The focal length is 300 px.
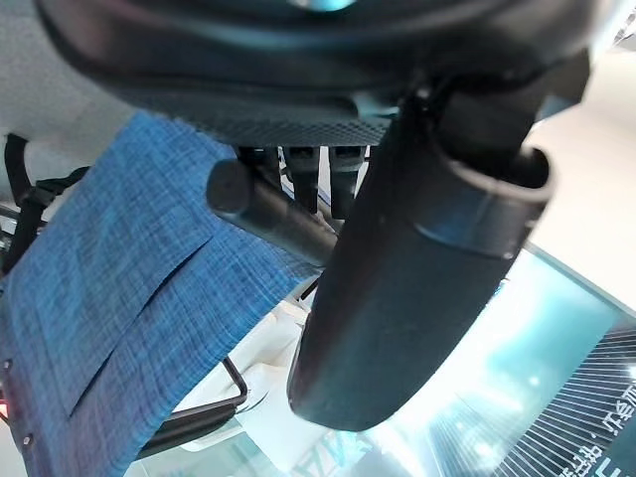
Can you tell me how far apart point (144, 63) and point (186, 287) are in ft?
0.93

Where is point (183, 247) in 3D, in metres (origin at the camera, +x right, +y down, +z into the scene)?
(-0.156, -0.001, 0.311)

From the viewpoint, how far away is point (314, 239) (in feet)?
0.40

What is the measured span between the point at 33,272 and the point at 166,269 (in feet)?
0.87

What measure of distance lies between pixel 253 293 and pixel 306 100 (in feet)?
0.77

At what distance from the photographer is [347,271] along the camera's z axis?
6.1cm

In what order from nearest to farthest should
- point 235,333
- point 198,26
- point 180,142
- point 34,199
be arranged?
point 198,26 < point 235,333 < point 180,142 < point 34,199

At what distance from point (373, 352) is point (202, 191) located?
1.027 feet

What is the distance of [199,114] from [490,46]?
0.05m

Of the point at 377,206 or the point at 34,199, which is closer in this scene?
the point at 377,206

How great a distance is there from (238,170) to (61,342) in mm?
410

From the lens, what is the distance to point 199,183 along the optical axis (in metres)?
0.33

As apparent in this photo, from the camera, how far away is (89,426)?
30.2 centimetres

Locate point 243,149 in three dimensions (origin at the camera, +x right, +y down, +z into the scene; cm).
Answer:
(-3.0, -3.3, 9.9)

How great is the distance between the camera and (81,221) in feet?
1.29

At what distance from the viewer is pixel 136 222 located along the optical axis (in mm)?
349

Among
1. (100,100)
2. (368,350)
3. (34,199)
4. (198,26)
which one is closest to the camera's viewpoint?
(198,26)

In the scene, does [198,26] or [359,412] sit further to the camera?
[359,412]

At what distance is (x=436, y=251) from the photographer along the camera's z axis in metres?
0.05

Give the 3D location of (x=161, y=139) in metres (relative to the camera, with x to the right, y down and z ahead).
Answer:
(-0.214, -0.135, 0.372)

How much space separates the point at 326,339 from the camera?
0.07 meters

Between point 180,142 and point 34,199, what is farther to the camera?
point 34,199

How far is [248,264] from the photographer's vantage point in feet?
0.92
